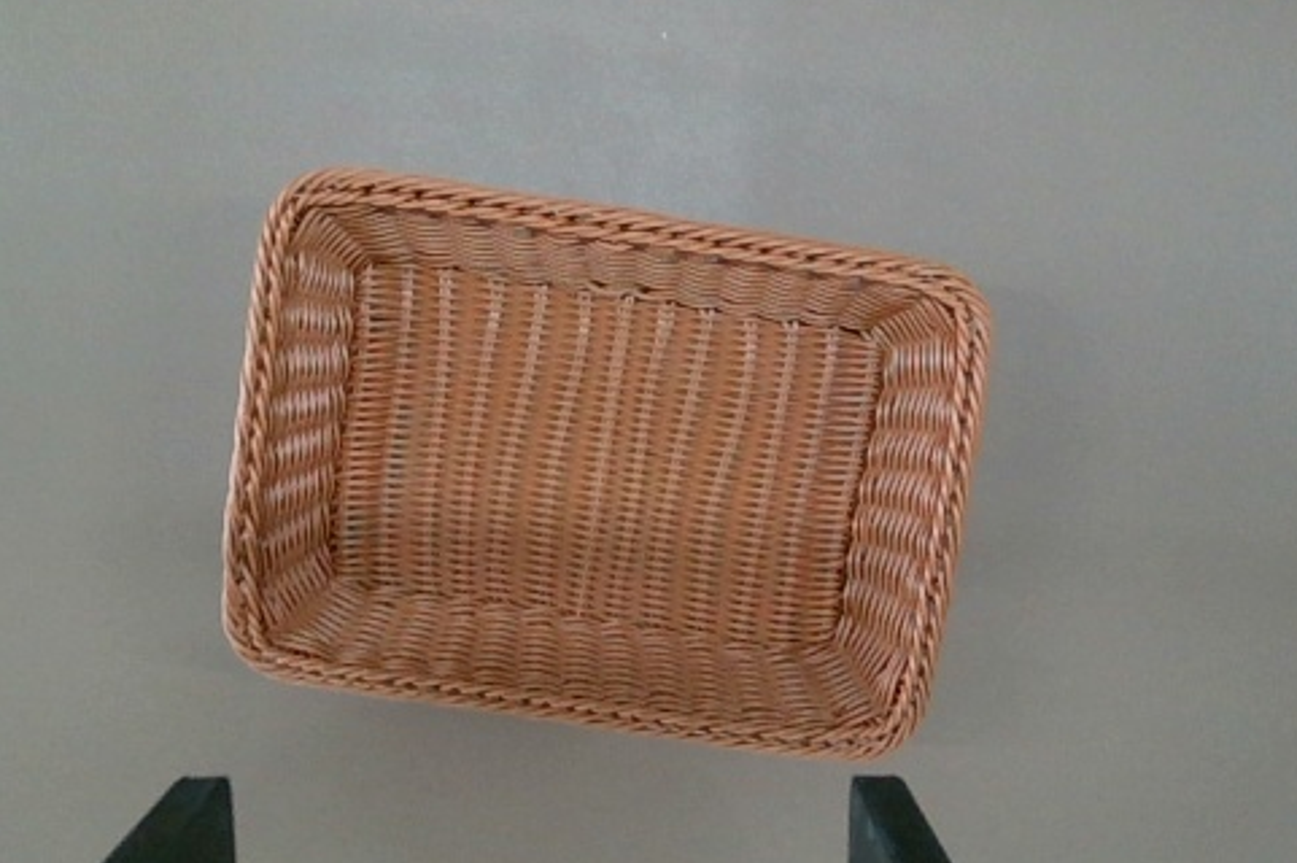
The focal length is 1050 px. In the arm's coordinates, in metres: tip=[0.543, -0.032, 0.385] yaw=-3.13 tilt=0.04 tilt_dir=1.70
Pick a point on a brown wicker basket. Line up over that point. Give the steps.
Brown wicker basket: at (602, 233)
Where the gripper would land: (587, 426)
Gap right in the picture ~ 0.011 m
Gap up in the picture ~ 0.100 m
Picture right, in the arm's axes = (cos(yaw), sin(yaw)) = (cos(-3.13), sin(-3.13)) = (-1.000, -0.012)
Picture up, in the arm's axes = (-sin(yaw), cos(yaw)) = (0.012, -1.000)
Move = gap right * picture right + gap up * picture up = 0.011 * (-1.000, -0.012) + 0.100 * (0.012, -1.000) = (-0.010, -0.100) m
Target = tip + move = (0.543, -0.032) + (-0.010, -0.100) = (0.533, -0.132) m
Distance to move = sqrt((-0.010)**2 + (-0.100)**2) = 0.100 m
Lined up already (within 0.02 m)? 0.100 >= 0.02, so no
